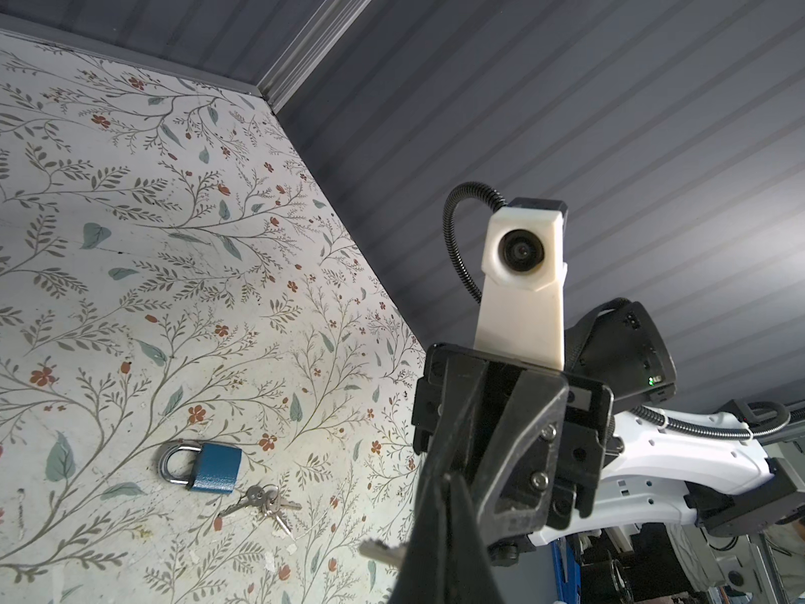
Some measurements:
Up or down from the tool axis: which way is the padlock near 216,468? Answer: Move down.
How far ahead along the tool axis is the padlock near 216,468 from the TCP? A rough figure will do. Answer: Approx. 15 centimeters.
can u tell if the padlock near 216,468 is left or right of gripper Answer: I'm going with left.
